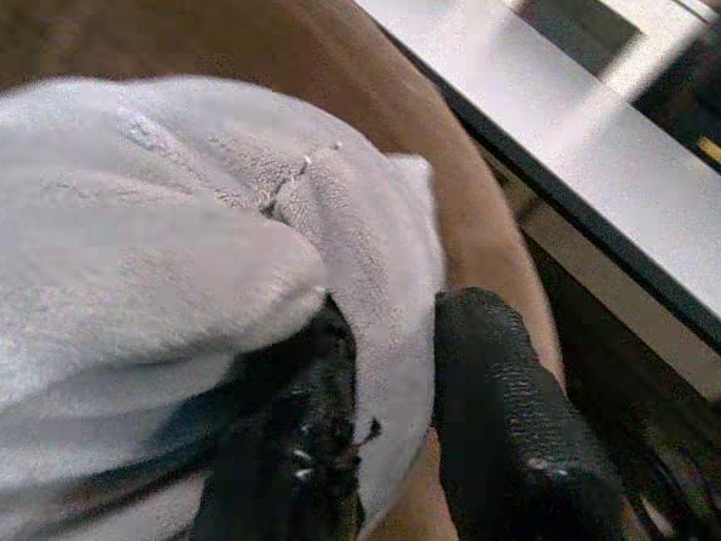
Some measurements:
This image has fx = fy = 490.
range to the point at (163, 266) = 62 millimeters.
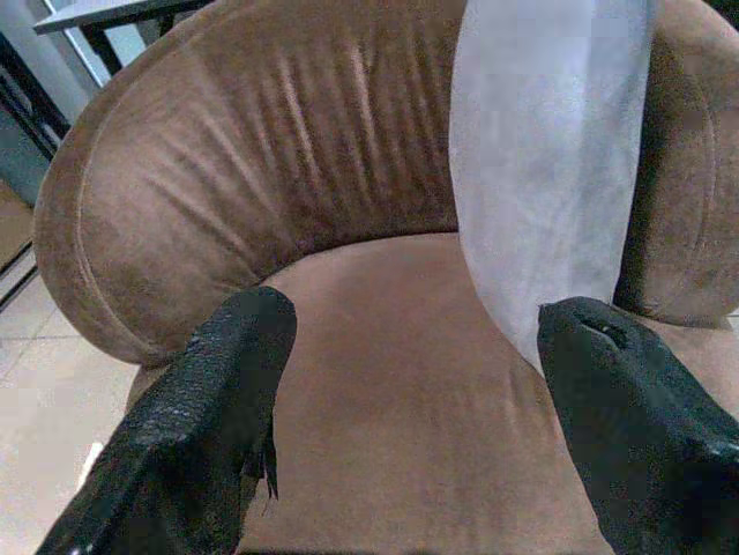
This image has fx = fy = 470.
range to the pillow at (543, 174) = 403 millimeters.
